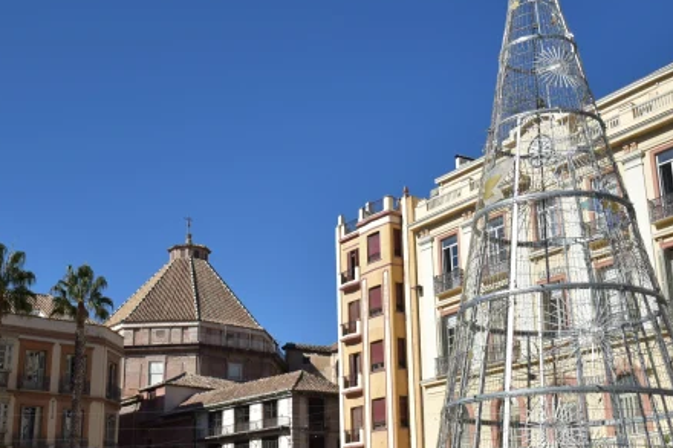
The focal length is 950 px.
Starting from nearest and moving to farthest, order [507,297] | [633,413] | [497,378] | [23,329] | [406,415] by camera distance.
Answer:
[507,297]
[633,413]
[497,378]
[406,415]
[23,329]

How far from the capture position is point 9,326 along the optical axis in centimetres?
5262

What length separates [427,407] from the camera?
1565 inches

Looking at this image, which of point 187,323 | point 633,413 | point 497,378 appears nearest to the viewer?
point 633,413

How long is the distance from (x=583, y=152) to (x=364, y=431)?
2877cm

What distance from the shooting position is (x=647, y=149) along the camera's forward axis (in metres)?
32.7

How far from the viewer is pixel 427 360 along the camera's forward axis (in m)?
40.2

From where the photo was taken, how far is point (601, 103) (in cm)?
3686

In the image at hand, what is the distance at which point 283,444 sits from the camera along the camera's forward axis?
54.9 metres

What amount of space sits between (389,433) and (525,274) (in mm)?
17758

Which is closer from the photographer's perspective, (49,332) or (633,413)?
(633,413)

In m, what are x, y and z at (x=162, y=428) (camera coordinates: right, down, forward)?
(-11.52, 13.60, 62.46)

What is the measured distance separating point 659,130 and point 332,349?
4529cm

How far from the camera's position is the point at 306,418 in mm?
54722

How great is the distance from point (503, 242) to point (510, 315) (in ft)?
10.5

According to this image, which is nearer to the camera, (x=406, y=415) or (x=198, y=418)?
(x=406, y=415)

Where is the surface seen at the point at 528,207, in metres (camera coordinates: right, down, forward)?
(3.84, -0.33, 19.36)

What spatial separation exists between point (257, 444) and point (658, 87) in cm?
3249

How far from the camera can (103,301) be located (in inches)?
1867

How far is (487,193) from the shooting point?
17.6 metres

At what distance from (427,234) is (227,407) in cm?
2327

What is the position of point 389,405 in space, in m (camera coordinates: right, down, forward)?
(2.33, 8.12, 42.54)
